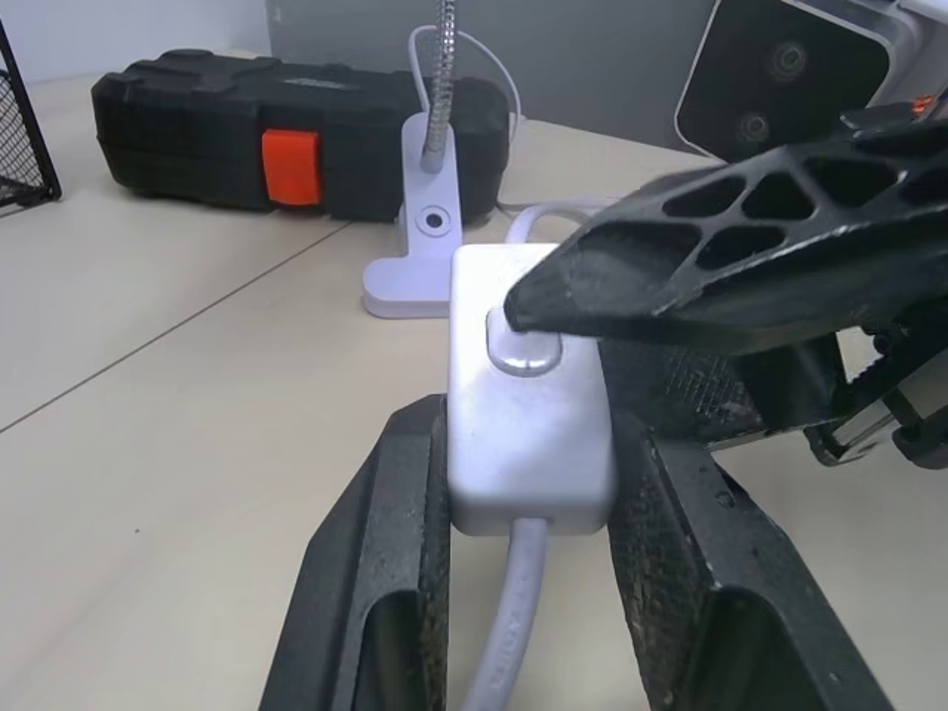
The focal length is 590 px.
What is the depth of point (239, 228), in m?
0.339
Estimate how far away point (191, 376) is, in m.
0.234
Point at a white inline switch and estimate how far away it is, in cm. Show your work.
Position in the image: (528, 406)
Opposite edges: (449, 389), (605, 389)
Apparent size = 605 - 449 = 156 px
Actual size ≈ 2.3 cm
Distance from the camera = focal length * actual size / apparent size = 590 * 2.3 / 156 = 8.7 cm
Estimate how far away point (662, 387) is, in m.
0.104
